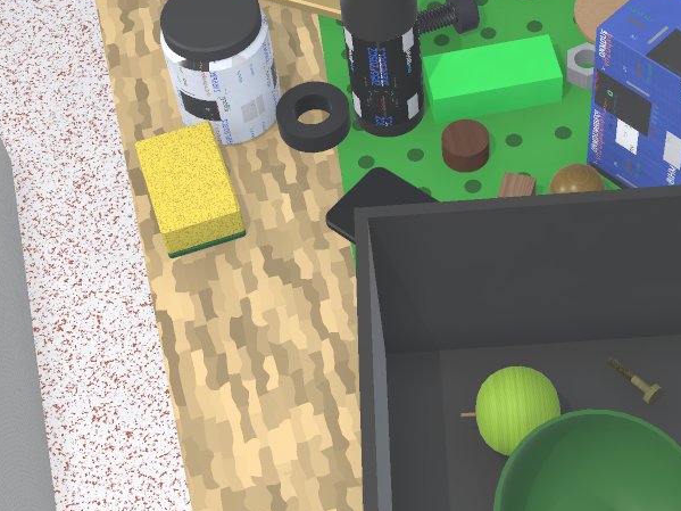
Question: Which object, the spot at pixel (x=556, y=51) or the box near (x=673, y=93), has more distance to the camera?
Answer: the spot at pixel (x=556, y=51)

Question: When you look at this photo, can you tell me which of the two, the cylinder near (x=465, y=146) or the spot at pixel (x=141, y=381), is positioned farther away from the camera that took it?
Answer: the spot at pixel (x=141, y=381)

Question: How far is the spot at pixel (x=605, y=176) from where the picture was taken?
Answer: 1114 mm

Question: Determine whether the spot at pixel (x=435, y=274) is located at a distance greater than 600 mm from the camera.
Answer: yes

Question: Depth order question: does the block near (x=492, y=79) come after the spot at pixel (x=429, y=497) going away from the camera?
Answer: yes

